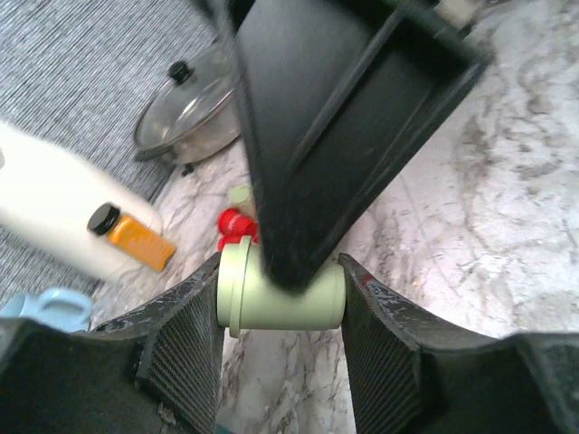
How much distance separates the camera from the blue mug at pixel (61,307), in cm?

46.3 cm.

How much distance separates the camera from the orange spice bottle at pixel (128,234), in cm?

43.7 cm.

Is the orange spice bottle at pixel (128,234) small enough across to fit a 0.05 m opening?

Yes.

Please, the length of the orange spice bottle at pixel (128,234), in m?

About 0.109 m.

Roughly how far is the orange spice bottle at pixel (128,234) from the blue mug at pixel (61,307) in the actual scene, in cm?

14.3 cm

